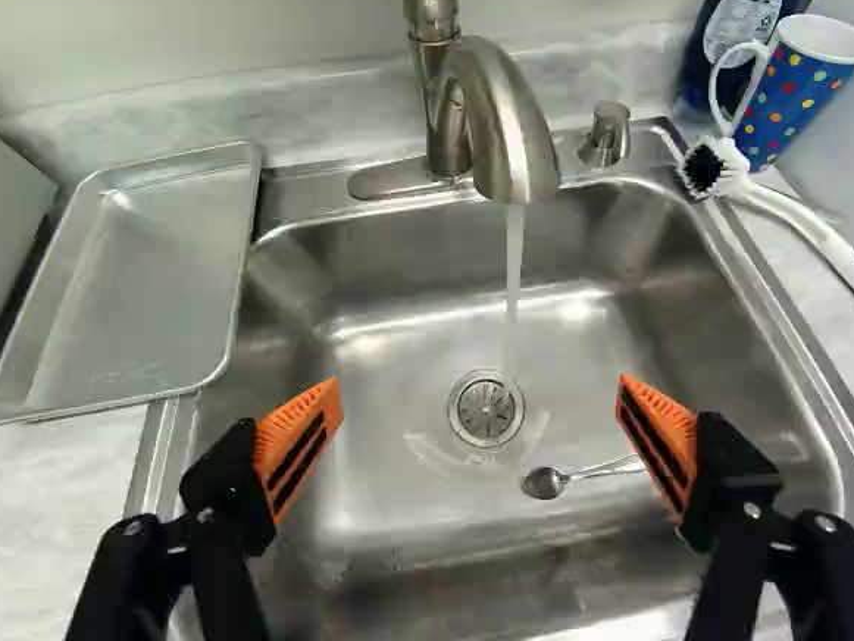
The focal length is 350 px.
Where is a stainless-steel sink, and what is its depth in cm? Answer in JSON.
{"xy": [432, 531], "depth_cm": 44.5}
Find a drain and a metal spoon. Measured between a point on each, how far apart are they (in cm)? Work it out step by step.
Drain: pixel (487, 409), depth ≈ 51.9 cm
Metal spoon: pixel (546, 482), depth ≈ 46.7 cm
Difference across the image ≈ 11.3 cm
Depth difference = 51.9 - 46.7 = 5.2 cm
Straight-line distance = sqrt(difference across the image^2 + depth difference^2) = sqrt(11.3^2 + 5.2^2) = 12.4 cm
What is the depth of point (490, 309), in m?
0.567
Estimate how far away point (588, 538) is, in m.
0.422
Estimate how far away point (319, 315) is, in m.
0.506
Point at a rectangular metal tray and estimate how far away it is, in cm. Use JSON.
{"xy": [138, 288], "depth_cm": 36.8}
